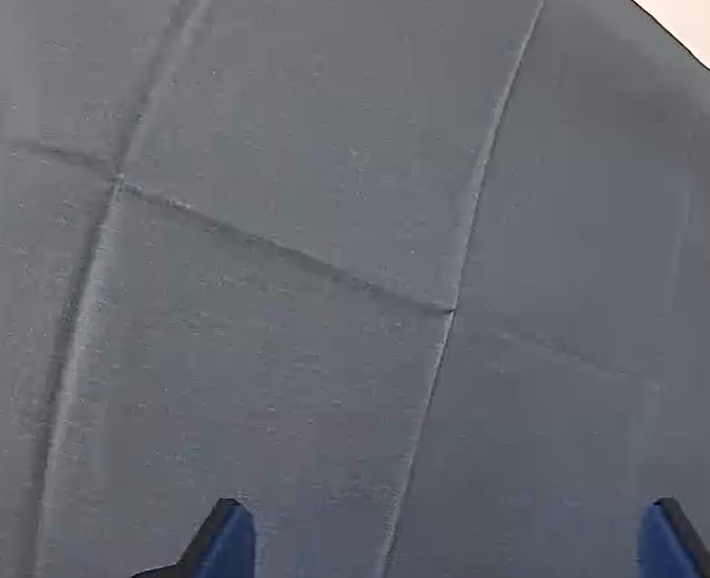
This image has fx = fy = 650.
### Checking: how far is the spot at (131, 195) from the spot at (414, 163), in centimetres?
16.4 cm

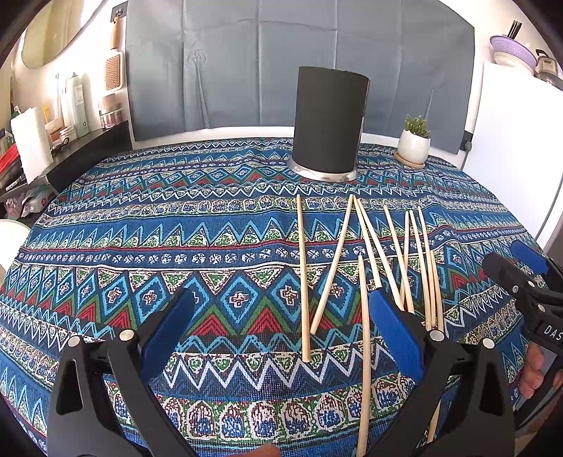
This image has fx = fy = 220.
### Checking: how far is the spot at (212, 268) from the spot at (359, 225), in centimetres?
15.9 cm

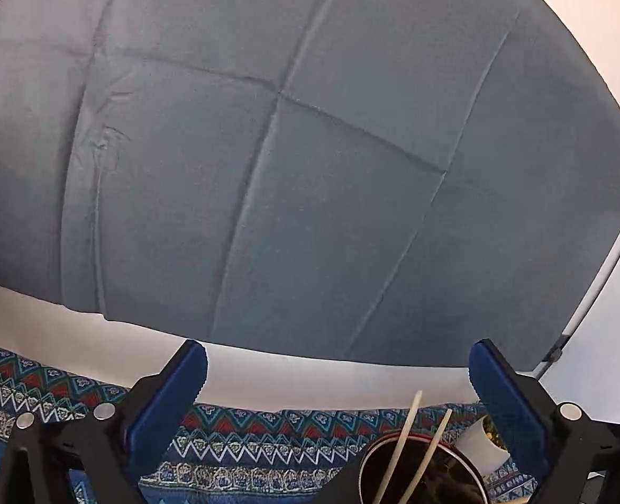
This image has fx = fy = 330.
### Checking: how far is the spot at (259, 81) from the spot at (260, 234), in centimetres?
15.6 cm

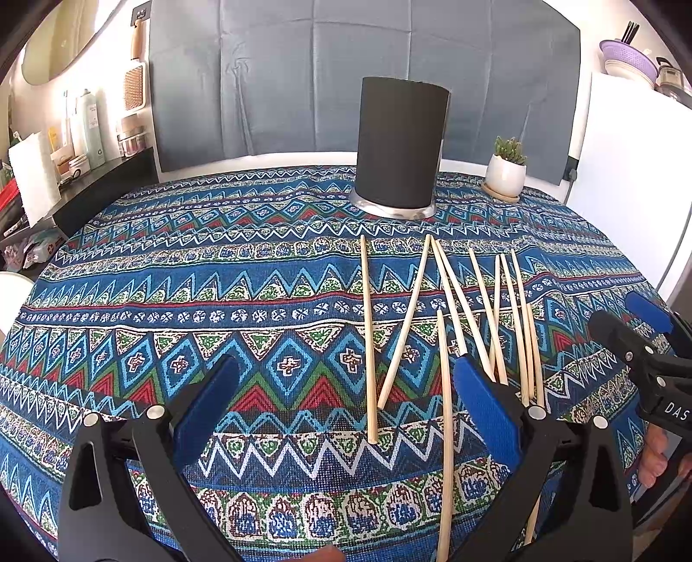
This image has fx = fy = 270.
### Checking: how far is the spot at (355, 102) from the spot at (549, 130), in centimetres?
58.3 cm

